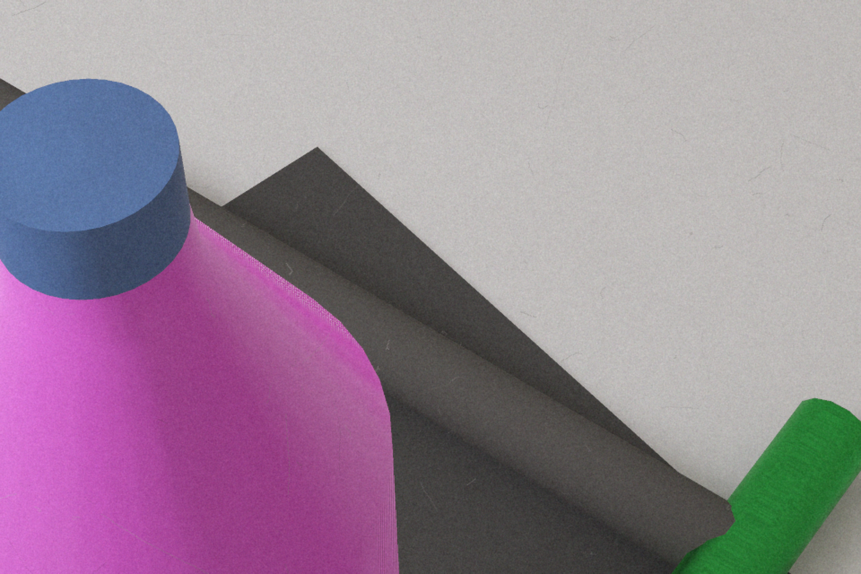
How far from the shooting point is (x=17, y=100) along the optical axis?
1.008ft

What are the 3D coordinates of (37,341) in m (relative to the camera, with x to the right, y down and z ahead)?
(-0.060, 0.008, 0.313)

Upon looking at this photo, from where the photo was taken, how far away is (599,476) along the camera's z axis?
1.984ft

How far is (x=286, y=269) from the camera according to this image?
2.140 ft

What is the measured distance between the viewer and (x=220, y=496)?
327 millimetres

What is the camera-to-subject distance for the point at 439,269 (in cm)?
68.4

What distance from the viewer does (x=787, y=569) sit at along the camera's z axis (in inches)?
23.40

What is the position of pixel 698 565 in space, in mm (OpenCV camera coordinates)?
(76, 79, 584)

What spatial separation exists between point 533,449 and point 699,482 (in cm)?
5.7

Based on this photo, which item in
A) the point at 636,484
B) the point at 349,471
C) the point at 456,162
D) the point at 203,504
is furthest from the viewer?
the point at 456,162

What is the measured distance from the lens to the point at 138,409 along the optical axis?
317 mm

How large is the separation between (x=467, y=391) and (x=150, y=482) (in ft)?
1.005

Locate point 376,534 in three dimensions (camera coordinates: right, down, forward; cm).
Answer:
(-0.9, 4.3, 35.6)

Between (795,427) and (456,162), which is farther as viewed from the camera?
(456,162)

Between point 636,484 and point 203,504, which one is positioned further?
point 636,484

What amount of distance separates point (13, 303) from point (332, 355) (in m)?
0.063

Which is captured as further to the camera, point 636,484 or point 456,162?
point 456,162

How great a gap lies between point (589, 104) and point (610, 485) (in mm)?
178

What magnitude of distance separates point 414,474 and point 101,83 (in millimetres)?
340

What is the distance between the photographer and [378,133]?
72.4 centimetres

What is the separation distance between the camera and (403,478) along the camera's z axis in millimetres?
633

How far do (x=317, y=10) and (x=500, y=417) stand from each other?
21.2 centimetres

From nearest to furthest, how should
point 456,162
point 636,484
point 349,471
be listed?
1. point 349,471
2. point 636,484
3. point 456,162
